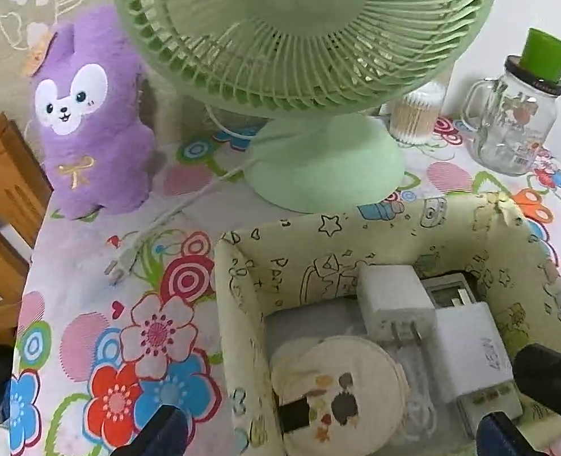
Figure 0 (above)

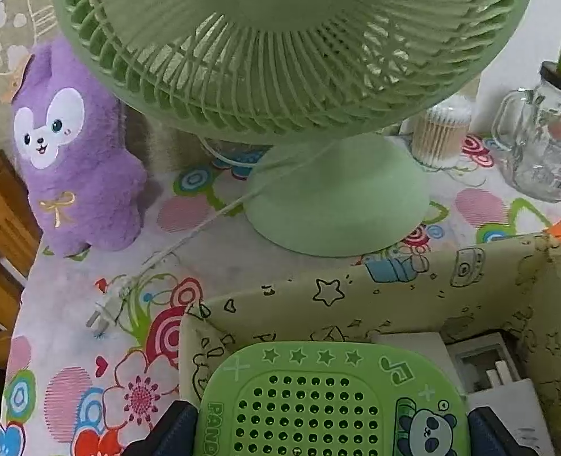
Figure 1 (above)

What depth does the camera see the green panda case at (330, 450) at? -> 8.8 cm from the camera.
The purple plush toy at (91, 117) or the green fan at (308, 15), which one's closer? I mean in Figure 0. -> The nearer one is the green fan.
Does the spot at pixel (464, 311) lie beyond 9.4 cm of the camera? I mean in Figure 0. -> yes
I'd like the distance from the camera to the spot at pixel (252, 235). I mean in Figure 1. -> Depth: 30.3 cm.
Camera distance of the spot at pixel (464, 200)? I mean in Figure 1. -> 30.1 cm or so.
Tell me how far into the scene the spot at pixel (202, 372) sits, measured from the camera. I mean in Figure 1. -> I'd estimate 12.6 cm.
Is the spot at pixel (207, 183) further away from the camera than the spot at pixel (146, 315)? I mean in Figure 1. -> yes
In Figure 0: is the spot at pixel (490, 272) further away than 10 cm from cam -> yes
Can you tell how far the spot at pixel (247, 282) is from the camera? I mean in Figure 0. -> Depth: 19.8 cm.
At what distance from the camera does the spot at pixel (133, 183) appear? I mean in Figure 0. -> 34.3 cm, roughly.
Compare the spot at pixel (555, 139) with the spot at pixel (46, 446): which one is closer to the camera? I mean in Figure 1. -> the spot at pixel (46, 446)
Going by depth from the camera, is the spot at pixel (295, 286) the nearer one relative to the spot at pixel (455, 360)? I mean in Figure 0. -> no
